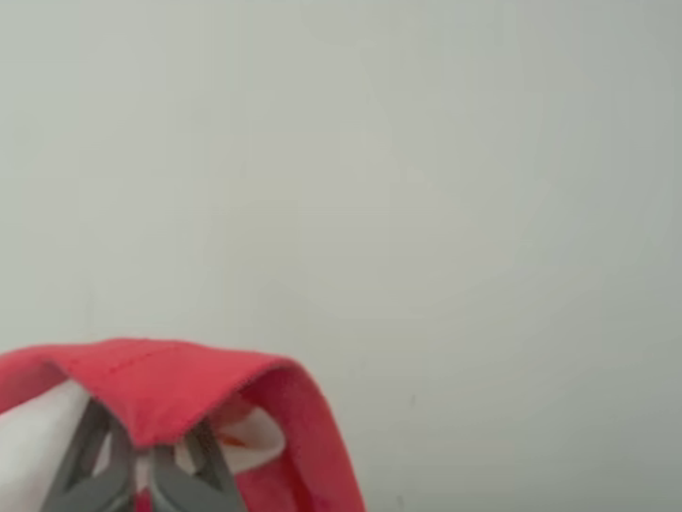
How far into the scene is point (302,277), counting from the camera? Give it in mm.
The camera is 531 millimeters from point (302,277).
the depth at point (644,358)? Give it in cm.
Approximately 50 centimeters.
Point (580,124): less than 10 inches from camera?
no
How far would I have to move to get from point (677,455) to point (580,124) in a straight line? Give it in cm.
It's about 24 centimeters.
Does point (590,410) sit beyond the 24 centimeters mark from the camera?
yes
